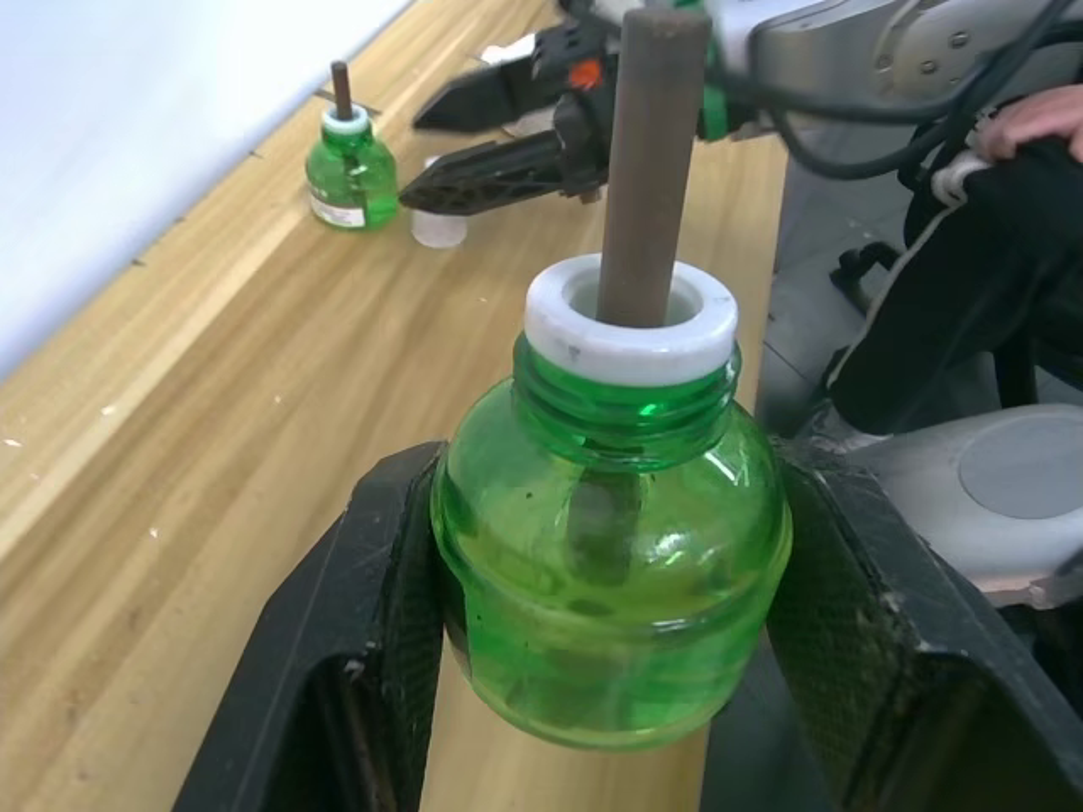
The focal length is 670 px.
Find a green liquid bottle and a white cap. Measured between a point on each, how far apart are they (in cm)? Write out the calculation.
Green liquid bottle: pixel (351, 164), depth ≈ 31.8 cm
White cap: pixel (674, 354), depth ≈ 6.0 cm
Difference across the image ≈ 15.2 cm
Depth difference = 31.8 - 6.0 = 25.8 cm
Distance = sqrt(difference across the image^2 + depth difference^2) = sqrt(15.2^2 + 25.8^2) = 29.9 cm
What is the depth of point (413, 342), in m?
0.306
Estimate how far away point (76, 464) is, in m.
0.251
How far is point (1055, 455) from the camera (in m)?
0.303
